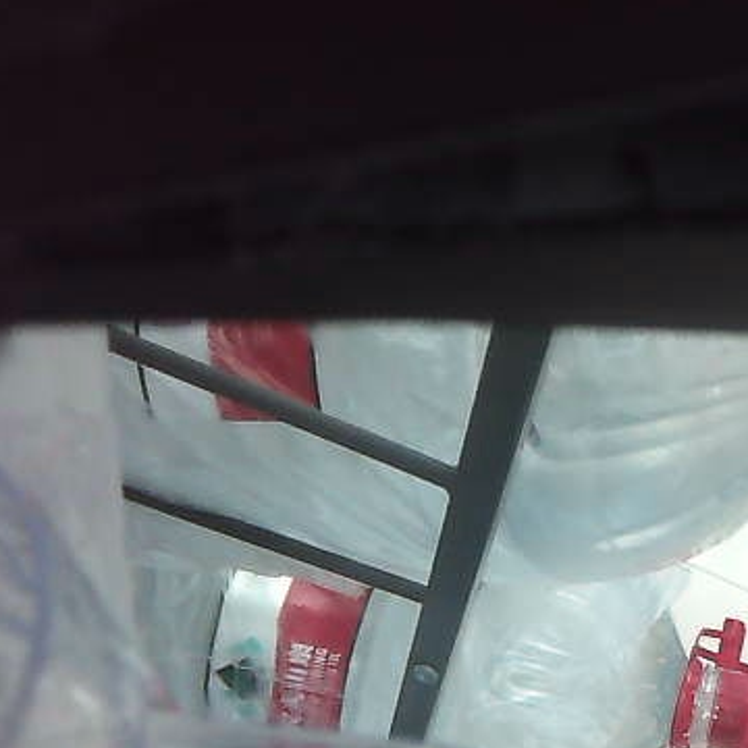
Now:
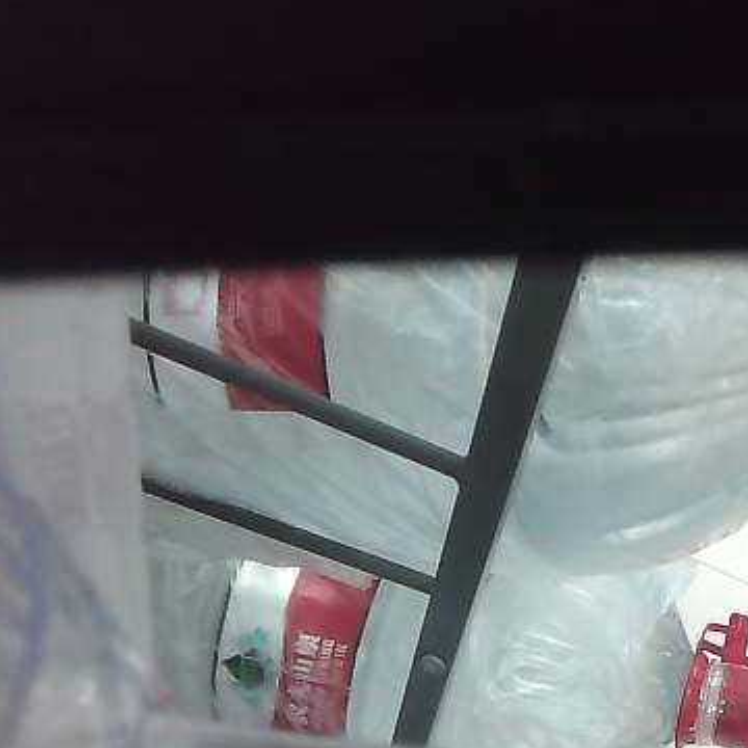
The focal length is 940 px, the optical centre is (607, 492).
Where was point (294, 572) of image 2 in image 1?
[286, 582]
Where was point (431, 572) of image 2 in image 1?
[422, 580]
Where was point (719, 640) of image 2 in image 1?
[714, 646]
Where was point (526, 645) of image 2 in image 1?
[520, 652]
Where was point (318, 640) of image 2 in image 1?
[312, 649]
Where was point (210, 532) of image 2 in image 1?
[203, 543]
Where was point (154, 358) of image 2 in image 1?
[144, 370]
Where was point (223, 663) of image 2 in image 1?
[216, 673]
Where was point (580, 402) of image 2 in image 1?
[570, 411]
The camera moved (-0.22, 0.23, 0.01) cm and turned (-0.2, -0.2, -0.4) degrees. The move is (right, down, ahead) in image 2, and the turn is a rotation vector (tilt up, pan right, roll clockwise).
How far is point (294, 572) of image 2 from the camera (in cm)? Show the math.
Match in image 1: (286, 582)
Lens distortion: small
With the camera's turn undone = (286, 582) rotated by (0.2, 0.2, 0.4) degrees = (289, 576)
Parallax in x = 289 - 294 = -5 px, too small to triangulate
Estimated depth ≈ 65.5 cm
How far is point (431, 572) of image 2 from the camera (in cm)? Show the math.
Match in image 1: (422, 580)
Lens distortion: small
With the camera's turn undone = (422, 580) rotated by (0.2, 0.2, 0.4) degrees = (425, 575)
Parallax in x = 425 - 431 = -6 px, too small to triangulate
Estimated depth ≈ 48.3 cm
